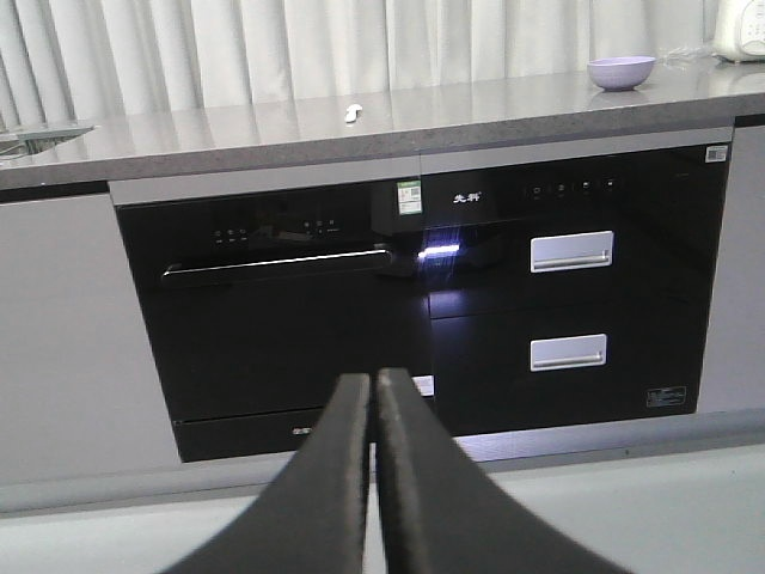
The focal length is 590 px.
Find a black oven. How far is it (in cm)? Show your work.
Position in the image: (538, 292)
Edges: (149, 332), (711, 277)
Size in pixels = sqrt((711 - 149)**2 + (332 - 277)**2) = 565 px
Real size ~ 115.0 cm
Depth = focal length * real size / size in pixels = 590 * 115.0 / 565 = 120.1 cm
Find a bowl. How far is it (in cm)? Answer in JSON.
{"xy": [625, 72], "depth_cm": 122.2}
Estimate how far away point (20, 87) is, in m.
1.634
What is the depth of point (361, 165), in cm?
108.9
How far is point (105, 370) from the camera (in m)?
1.233
